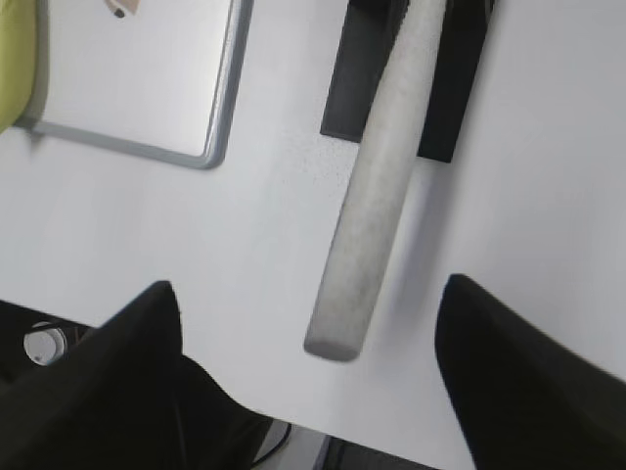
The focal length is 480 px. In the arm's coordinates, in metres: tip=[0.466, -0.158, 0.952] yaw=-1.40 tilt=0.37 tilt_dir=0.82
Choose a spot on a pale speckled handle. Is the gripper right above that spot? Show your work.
Pale speckled handle: at (362, 245)
Going straight down, the gripper lands at: (328, 289)
Error right in the picture: about 0.009 m
Error up in the picture: about 0.014 m
Picture right, in the arm's axes = (cos(yaw), sin(yaw)) = (cos(-1.40), sin(-1.40)) = (0.170, -0.985)
Picture up, in the arm's axes = (-sin(yaw), cos(yaw)) = (0.985, 0.170)
Move = error right * picture right + error up * picture up = 0.009 * (0.170, -0.985) + 0.014 * (0.985, 0.170) = (0.015, -0.006) m
Target = tip + move = (0.466, -0.158) + (0.015, -0.006) = (0.481, -0.164) m
Length of the move = sqrt(0.015^2 + (-0.006)^2) = 0.016 m
Lined up (within 0.02 m)? 0.016 < 0.02, so yes
